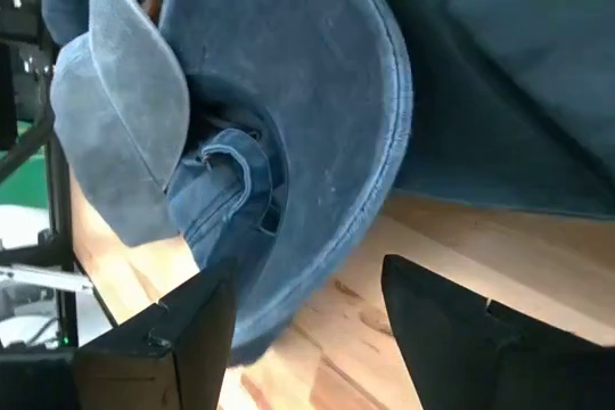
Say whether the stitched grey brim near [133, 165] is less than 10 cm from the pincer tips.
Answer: no
